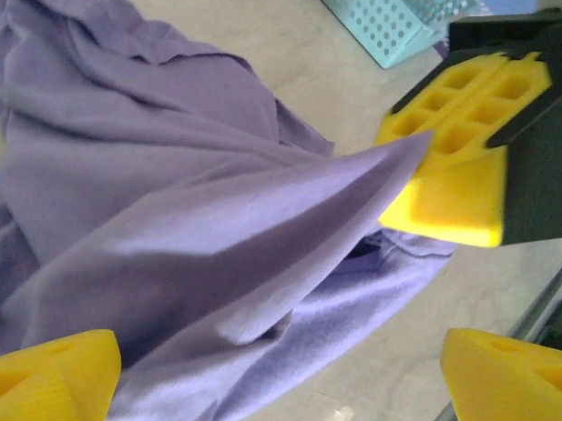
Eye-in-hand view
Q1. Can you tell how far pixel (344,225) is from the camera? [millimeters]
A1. 116

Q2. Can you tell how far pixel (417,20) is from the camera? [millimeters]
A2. 452

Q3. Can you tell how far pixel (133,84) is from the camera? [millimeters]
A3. 305

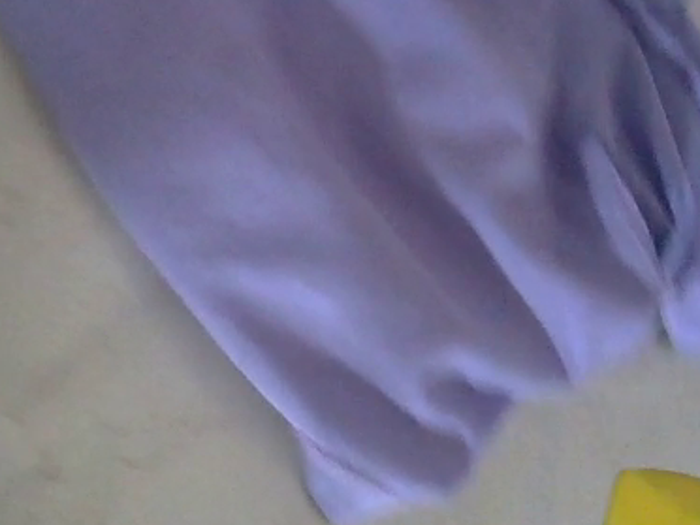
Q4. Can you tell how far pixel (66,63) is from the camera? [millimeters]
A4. 193

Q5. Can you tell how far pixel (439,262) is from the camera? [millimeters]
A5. 223

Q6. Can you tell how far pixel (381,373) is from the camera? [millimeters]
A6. 212

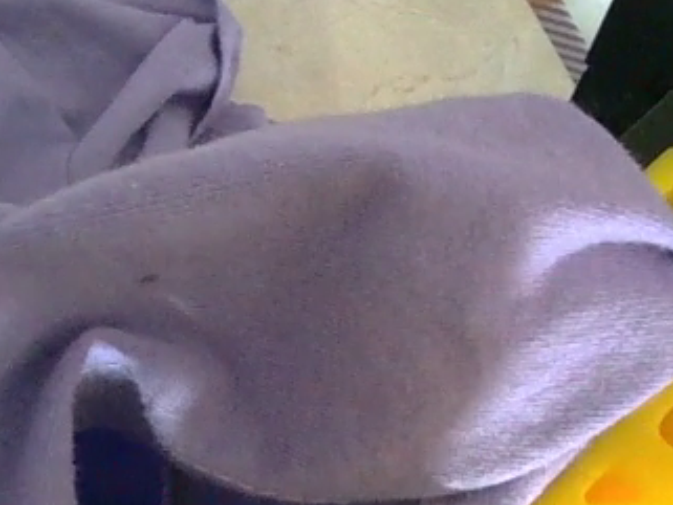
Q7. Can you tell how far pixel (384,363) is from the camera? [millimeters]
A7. 87

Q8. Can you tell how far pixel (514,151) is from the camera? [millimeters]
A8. 91

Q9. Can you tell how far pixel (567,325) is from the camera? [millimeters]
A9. 85

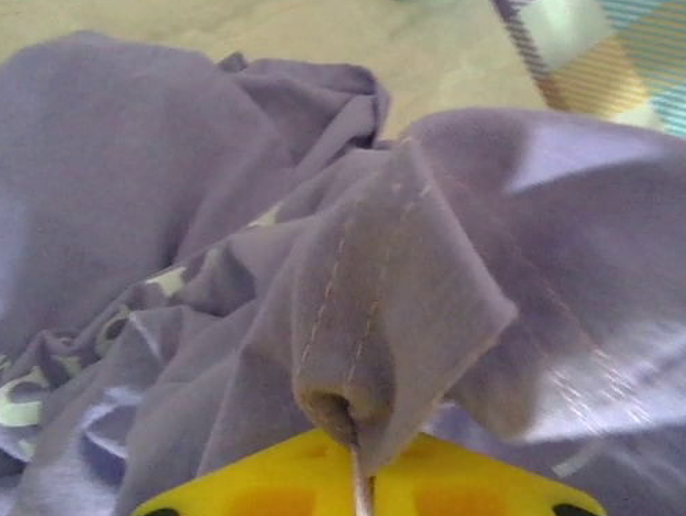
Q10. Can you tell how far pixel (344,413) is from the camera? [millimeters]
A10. 82

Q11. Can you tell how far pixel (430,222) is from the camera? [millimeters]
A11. 71

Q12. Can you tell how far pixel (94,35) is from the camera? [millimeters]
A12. 276

